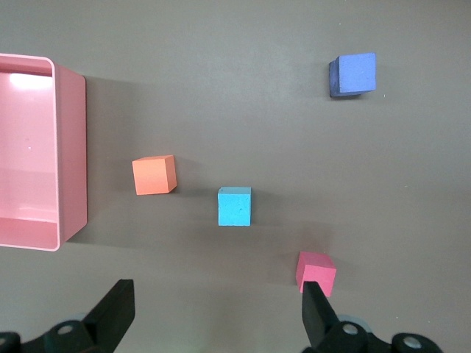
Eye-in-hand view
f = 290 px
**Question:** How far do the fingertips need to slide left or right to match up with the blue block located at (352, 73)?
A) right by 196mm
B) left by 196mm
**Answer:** A

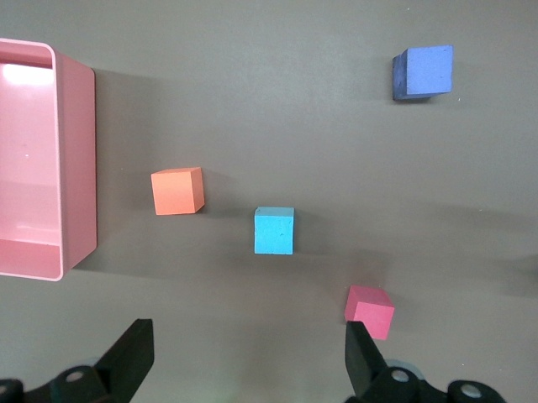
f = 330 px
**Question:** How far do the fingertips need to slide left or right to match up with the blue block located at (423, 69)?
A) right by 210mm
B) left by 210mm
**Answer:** A

